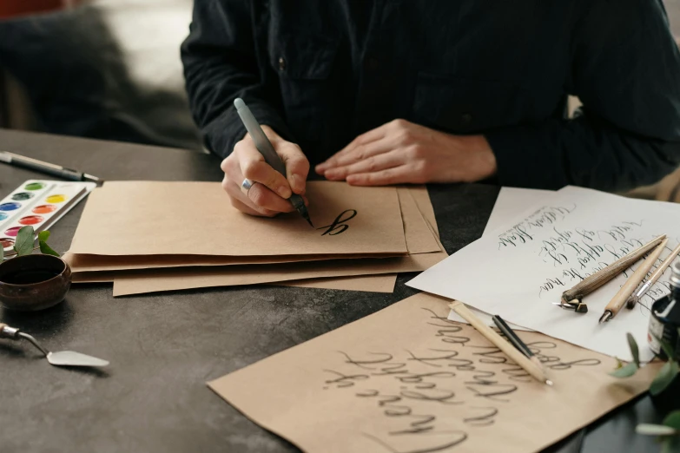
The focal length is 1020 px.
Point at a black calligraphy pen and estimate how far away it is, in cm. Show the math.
Pixel: (267, 153)
Edge pixels: (235, 99), (312, 226)
Size in the image = √((312 − 235)² + (226 − 99)²) = 149 px
Physical size ≈ 15.5 cm
Depth = focal length × physical size / size in the image = 1020 × 15.5 / 149 = 106.1 cm
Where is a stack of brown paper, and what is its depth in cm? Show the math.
Pixel: (250, 244)
Edge pixels: (73, 241), (438, 239)
Size in the image = √((438 − 73)² + (241 − 239)²) = 365 px
Physical size ≈ 35.0 cm
Depth = focal length × physical size / size in the image = 1020 × 35.0 / 365 = 97.8 cm
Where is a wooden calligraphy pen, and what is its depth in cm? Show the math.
Pixel: (603, 278)
Edge pixels: (560, 306), (664, 234)
Size in the image = √((664 − 560)² + (306 − 234)²) = 126 px
Physical size ≈ 11.3 cm
Depth = focal length × physical size / size in the image = 1020 × 11.3 / 126 = 91.5 cm
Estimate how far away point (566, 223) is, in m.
1.029
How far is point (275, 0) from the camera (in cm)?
122.8
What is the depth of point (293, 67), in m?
1.261
